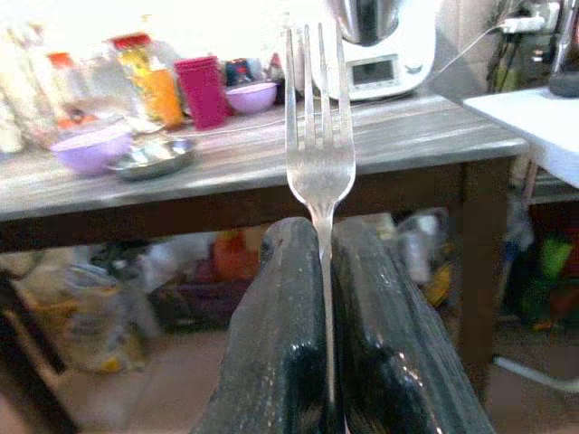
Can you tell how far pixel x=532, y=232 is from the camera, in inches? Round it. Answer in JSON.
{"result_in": 33}
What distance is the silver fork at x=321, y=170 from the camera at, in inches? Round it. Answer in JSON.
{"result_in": 5}
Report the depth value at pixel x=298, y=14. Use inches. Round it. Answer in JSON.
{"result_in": 42}
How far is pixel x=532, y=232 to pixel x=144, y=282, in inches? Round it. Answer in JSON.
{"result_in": 44}
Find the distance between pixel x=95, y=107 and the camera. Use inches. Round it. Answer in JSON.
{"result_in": 44}
